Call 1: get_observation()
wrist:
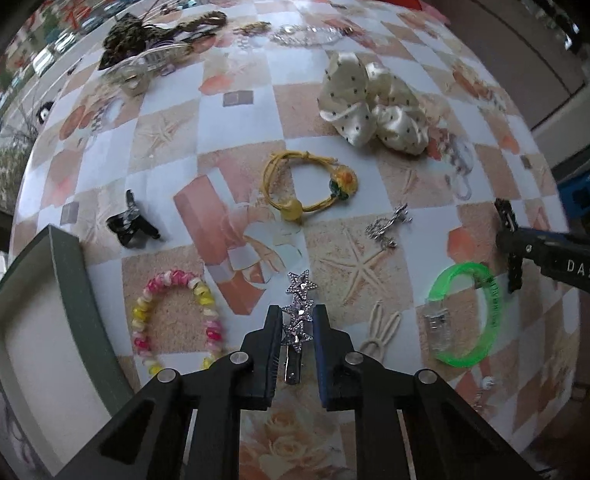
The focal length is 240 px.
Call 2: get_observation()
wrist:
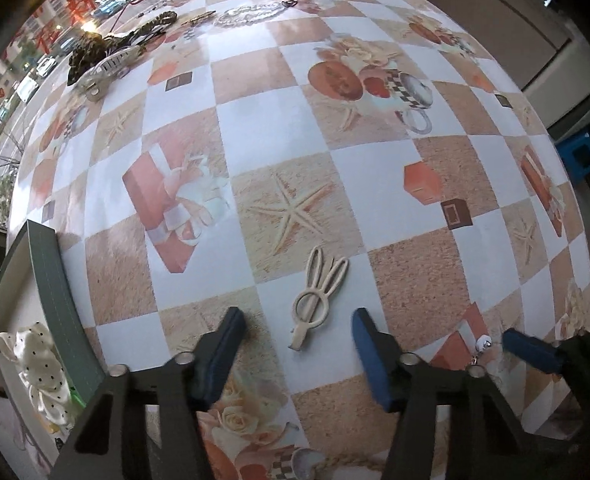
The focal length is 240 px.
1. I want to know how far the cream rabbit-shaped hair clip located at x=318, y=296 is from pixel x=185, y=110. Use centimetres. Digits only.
16.5
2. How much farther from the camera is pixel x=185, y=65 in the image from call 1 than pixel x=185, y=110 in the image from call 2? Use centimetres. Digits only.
3.2
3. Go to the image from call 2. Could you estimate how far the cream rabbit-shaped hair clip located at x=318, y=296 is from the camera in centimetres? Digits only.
12.1
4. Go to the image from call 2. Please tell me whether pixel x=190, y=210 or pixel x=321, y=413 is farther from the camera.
pixel x=190, y=210
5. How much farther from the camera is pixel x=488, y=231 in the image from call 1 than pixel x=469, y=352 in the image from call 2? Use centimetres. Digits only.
4.3
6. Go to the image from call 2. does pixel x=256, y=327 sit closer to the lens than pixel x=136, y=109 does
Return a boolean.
true
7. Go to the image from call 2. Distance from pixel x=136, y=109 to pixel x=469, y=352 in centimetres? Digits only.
32.5
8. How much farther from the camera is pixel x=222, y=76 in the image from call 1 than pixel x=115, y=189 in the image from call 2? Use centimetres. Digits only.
4.0
